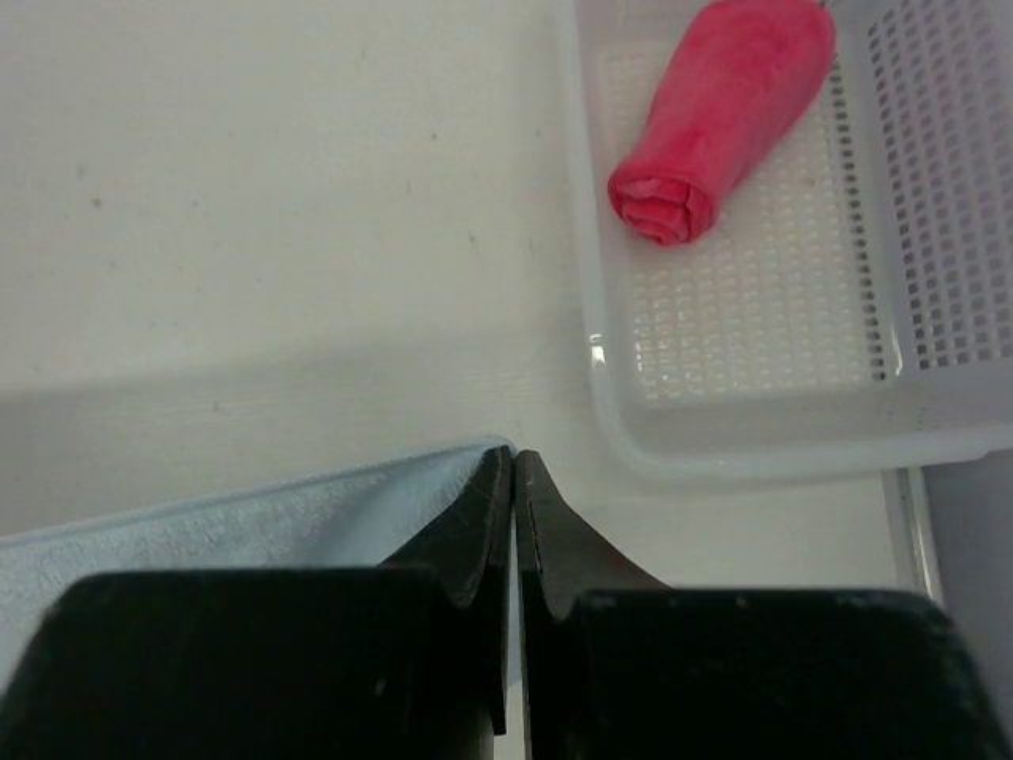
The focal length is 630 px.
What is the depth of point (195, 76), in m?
0.453
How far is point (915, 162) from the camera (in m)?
0.414
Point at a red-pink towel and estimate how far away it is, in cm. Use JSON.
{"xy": [722, 111], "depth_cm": 36.4}
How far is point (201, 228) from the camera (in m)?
0.443
